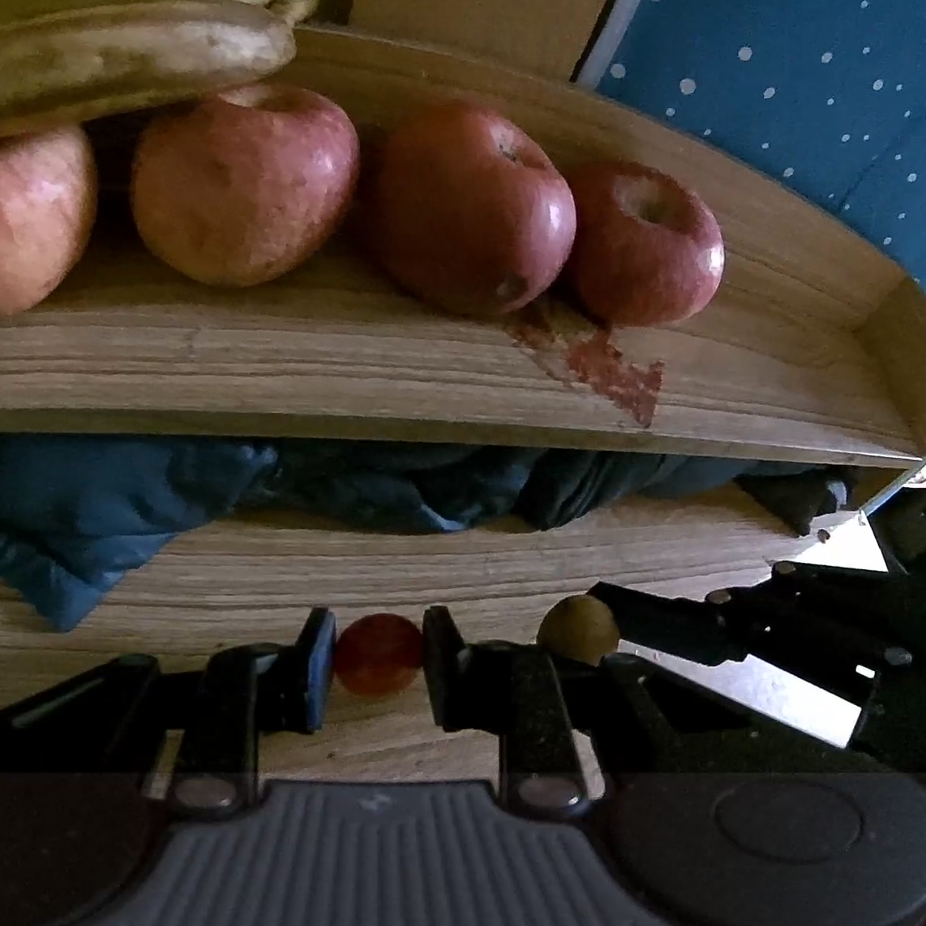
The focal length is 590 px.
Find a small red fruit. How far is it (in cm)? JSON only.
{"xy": [377, 654], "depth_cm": 14.2}
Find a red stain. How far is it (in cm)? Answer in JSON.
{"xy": [610, 368], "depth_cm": 19.3}
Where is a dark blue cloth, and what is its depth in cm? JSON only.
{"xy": [97, 510], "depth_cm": 15.7}
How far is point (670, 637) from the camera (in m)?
0.163
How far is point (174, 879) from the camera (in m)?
0.044
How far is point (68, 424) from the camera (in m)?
0.138
